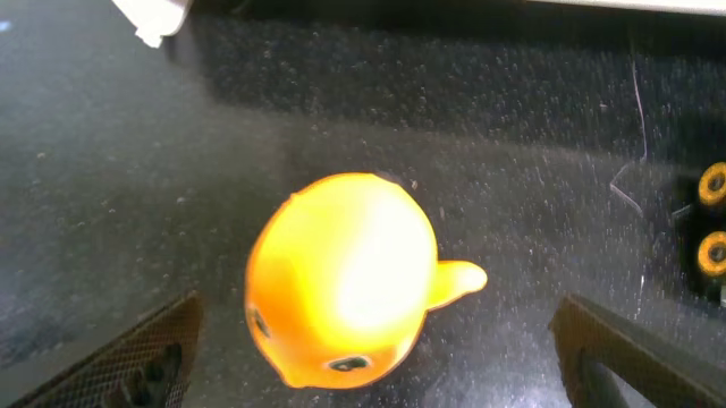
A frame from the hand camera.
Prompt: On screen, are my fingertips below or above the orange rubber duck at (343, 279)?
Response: In the picture, the fingertips are below the orange rubber duck at (343, 279).

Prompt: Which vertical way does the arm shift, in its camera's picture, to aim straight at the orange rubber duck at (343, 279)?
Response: Up, toward the orange rubber duck at (343, 279).

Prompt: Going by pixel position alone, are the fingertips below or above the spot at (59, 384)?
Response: In the photo, the fingertips are above the spot at (59, 384).

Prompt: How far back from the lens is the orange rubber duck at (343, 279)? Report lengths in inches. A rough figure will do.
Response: About 4 in from the camera.

